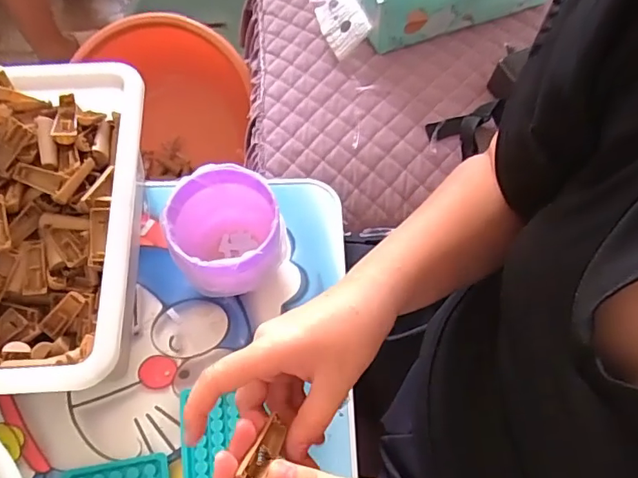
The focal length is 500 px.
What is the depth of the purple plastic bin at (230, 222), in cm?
50.9
